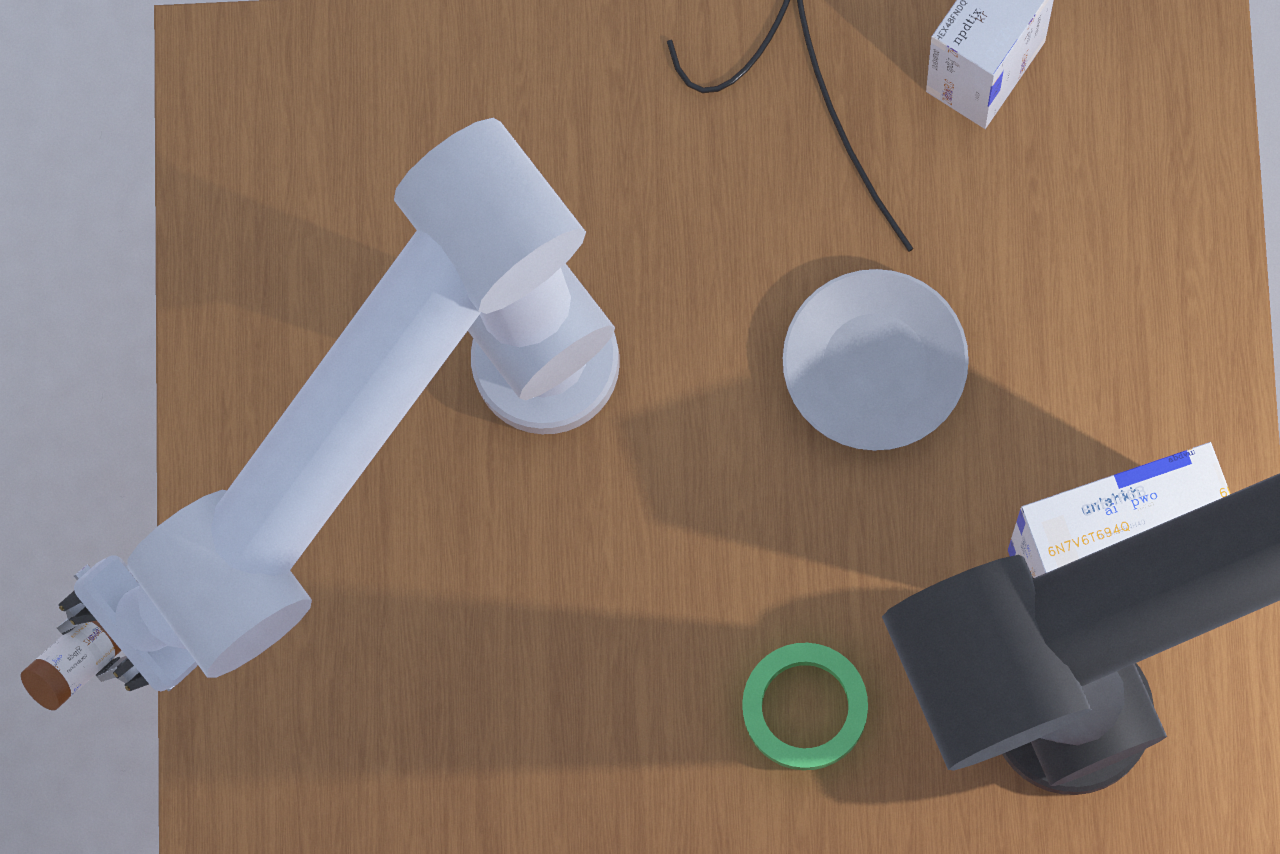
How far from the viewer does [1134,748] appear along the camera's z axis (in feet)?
9.763

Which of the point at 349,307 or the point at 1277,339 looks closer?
the point at 349,307

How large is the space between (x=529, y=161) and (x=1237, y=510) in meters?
0.602

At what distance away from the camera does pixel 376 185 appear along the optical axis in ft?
10.687

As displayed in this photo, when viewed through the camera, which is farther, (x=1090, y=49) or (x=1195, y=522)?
(x=1090, y=49)

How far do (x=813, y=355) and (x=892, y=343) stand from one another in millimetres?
72

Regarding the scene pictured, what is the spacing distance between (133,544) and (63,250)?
0.363 meters

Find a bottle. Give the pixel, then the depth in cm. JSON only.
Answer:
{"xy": [68, 664], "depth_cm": 297.2}

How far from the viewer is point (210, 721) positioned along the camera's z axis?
10.394ft

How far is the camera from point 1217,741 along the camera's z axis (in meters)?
3.120

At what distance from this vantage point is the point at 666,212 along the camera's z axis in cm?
323.9

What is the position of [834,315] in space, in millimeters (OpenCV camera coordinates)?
(174, -100, 3203)

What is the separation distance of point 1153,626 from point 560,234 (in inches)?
21.12

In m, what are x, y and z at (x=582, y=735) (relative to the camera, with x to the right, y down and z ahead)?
(-0.051, 0.271, 3.149)

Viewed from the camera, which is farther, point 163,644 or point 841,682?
point 841,682

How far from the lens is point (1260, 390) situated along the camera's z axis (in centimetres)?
317.9

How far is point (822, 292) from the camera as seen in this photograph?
319.4cm

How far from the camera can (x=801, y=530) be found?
3175 mm
